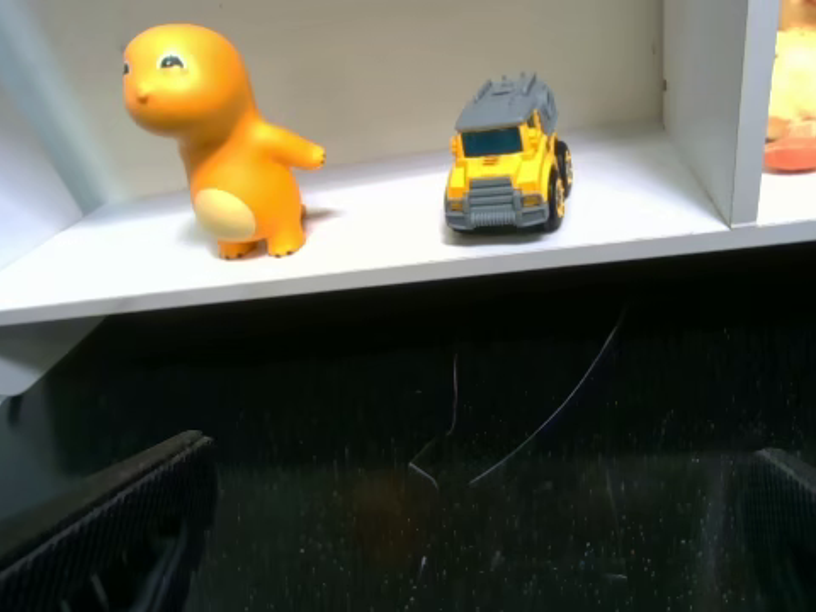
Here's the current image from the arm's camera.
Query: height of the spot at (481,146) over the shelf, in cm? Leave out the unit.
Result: 5.2
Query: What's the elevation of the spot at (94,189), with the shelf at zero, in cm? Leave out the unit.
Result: 1.6
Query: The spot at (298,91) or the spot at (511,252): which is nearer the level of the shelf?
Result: spot at (511,252)
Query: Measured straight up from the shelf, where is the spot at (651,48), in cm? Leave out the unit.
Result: 5.0
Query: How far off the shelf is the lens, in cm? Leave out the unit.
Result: 14.4
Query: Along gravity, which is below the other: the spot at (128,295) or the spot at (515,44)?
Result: spot at (128,295)
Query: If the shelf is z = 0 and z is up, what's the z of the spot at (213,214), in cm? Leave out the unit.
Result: 3.9
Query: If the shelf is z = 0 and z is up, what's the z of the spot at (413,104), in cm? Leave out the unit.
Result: 4.0
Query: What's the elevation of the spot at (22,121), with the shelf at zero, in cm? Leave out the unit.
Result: 9.2
